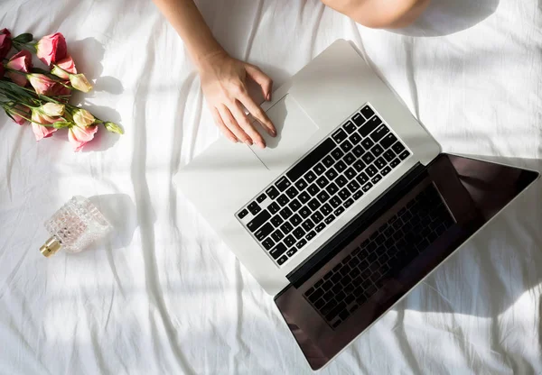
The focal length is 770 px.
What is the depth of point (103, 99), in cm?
122.6
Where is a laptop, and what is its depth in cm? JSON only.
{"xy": [343, 199], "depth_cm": 115.1}
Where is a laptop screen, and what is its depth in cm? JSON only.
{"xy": [395, 251], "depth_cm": 109.8}
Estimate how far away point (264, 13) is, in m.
1.222
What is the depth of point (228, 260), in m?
1.199
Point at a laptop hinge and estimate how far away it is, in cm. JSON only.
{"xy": [357, 225], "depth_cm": 112.2}
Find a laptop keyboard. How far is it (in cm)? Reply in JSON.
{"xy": [323, 186], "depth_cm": 115.0}
